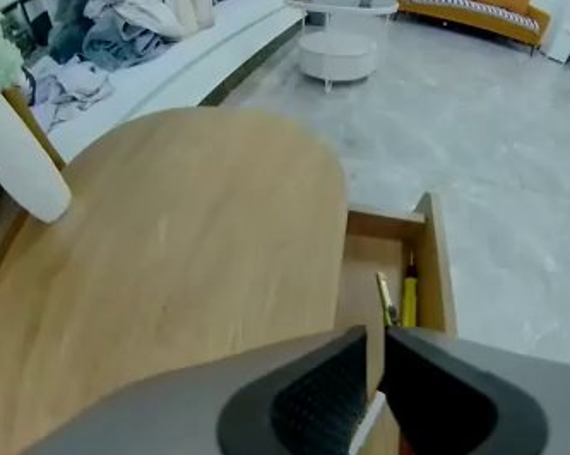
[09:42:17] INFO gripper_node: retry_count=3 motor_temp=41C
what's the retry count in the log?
3
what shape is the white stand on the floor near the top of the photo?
it's round, like a short cylinder at the bottom.
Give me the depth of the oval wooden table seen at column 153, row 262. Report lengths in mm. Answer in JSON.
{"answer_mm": 292}
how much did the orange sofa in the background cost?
i can't tell its price from a photo.
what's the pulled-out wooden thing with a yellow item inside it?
an open drawer
